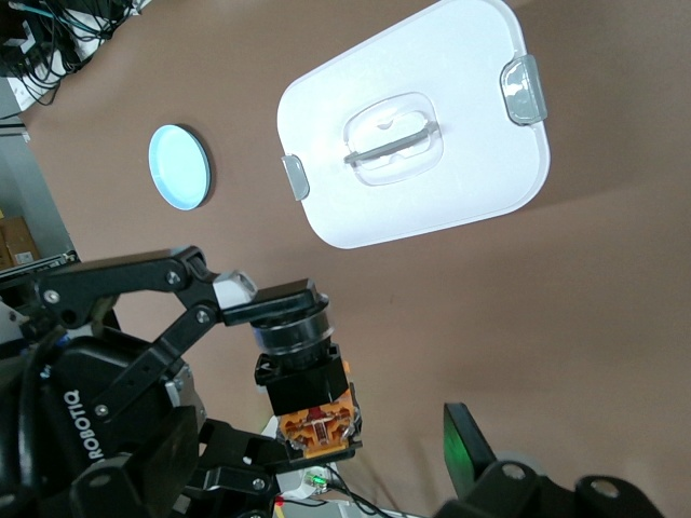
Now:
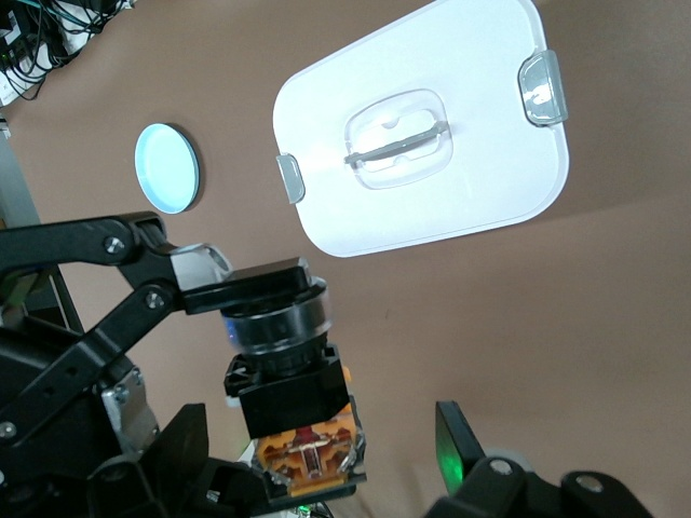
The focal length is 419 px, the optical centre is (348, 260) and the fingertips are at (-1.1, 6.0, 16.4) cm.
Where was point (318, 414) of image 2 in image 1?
[325, 398]
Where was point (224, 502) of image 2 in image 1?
[256, 463]
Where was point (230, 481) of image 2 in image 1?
[260, 449]
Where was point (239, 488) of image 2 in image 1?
[267, 453]
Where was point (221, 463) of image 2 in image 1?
[252, 435]
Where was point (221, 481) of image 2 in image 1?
[253, 449]
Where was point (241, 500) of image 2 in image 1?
[269, 462]
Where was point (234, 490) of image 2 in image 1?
[263, 455]
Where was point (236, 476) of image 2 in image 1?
[264, 445]
